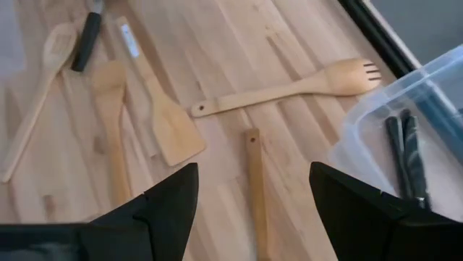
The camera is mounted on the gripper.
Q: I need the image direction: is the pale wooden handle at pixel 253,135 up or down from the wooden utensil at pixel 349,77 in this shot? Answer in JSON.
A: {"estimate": "down"}
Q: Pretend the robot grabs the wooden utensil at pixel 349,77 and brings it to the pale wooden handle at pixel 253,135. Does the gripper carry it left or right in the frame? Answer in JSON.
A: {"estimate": "left"}
